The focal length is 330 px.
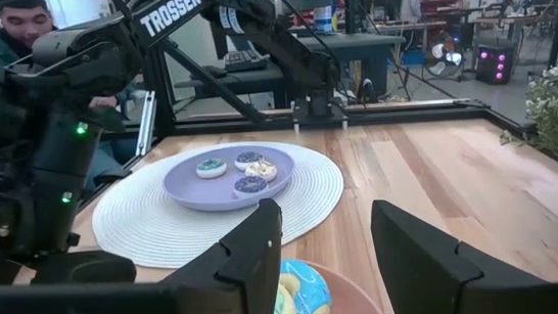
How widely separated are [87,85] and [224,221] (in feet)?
0.72

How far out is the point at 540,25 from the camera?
3225 millimetres

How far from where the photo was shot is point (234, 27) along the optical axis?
476 mm

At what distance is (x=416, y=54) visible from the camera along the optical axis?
3.58 m

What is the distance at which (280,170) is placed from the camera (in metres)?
0.52

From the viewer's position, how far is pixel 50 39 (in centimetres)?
29.1

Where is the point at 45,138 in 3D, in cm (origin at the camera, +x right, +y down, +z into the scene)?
(-18.4, -1.5, 27.1)

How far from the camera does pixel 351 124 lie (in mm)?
735

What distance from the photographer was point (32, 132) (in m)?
0.27

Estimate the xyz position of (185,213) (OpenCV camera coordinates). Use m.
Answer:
(-0.124, 0.075, 0.452)

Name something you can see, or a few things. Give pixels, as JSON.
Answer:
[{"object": "person", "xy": [9, 10]}]

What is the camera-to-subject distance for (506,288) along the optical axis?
48mm

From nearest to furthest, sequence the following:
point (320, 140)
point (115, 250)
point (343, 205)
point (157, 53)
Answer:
point (115, 250)
point (343, 205)
point (320, 140)
point (157, 53)

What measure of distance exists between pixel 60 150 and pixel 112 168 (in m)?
0.36

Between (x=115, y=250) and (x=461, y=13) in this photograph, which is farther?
(x=461, y=13)

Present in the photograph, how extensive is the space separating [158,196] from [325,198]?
245mm

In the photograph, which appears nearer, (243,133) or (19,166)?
(19,166)

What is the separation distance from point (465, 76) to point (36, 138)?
162.30 inches
